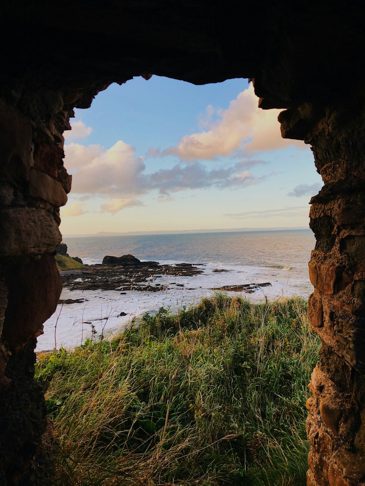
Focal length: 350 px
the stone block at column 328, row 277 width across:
0.17 m
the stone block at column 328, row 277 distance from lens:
1.42 m
